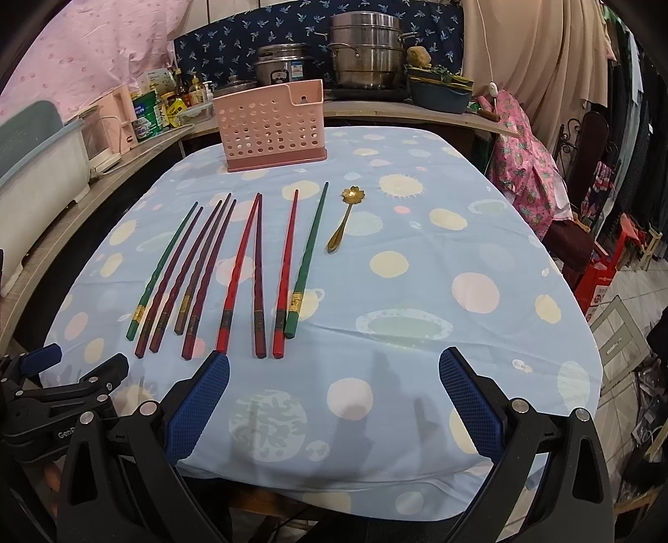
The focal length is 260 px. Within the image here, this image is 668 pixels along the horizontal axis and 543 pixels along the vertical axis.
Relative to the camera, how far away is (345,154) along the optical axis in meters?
0.424

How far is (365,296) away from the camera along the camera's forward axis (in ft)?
0.687

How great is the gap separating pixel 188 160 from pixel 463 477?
2.438ft

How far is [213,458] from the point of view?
0.406ft

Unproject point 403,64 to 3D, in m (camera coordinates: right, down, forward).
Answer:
(0.257, -0.817, 0.695)

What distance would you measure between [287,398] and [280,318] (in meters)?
0.063

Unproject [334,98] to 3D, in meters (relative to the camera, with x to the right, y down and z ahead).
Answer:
(-0.004, -0.668, 0.779)

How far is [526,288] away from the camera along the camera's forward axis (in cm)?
20.1

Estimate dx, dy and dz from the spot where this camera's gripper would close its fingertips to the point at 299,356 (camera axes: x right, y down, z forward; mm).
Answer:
(-27, 17, 47)

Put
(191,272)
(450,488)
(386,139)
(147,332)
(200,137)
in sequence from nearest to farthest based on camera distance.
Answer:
(450,488) < (147,332) < (191,272) < (386,139) < (200,137)

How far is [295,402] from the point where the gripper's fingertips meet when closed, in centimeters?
5.5

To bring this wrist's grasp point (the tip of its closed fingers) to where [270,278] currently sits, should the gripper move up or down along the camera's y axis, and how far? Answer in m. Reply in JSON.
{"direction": "up", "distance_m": 0.039}

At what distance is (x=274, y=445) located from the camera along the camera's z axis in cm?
13.2

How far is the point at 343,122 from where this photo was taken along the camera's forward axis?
2.121ft

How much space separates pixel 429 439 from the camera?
130 millimetres

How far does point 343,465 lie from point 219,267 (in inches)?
8.25

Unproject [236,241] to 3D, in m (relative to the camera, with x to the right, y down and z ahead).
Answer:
(-0.110, -0.043, 0.270)

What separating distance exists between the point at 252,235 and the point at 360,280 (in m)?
0.136

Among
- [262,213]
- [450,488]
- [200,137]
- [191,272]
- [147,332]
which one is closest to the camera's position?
[450,488]

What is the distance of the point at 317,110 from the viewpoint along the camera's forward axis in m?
0.351

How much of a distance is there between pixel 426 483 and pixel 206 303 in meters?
0.222

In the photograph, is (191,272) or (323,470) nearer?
(323,470)

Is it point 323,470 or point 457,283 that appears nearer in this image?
point 323,470

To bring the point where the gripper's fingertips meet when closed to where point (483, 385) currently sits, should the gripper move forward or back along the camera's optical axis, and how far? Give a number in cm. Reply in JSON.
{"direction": "back", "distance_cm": 5.2}

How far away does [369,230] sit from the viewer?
0.268 m

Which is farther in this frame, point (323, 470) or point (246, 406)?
point (246, 406)

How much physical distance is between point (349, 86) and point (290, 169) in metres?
0.628
